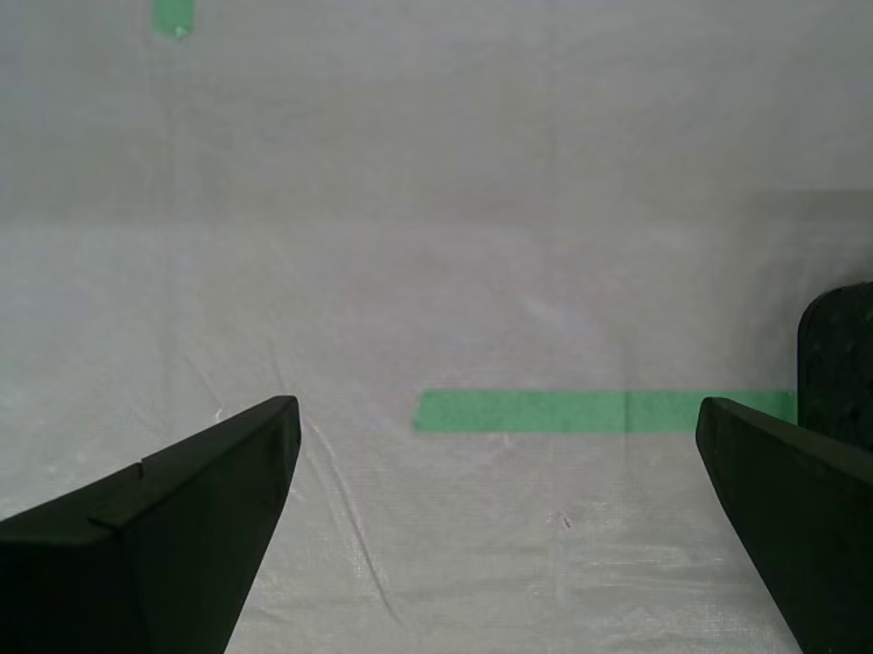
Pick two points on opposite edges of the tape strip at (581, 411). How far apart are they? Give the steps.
True span ≈ 17.4 cm
Edges: (418, 411), (795, 411)
Span in pixels = 795 − 418 = 377 px
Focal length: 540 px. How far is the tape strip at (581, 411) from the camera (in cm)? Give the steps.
Distance from the camera = focal length × true span / span in pixels = 540 × 17.4 / 377 = 24.9 cm
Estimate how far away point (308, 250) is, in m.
0.242
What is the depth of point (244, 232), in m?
0.242
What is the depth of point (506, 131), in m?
0.243
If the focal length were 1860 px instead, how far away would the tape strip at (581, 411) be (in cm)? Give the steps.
Distance from the camera = focal length × true span / span in pixels = 1860 × 17.4 / 377 = 85.8 cm
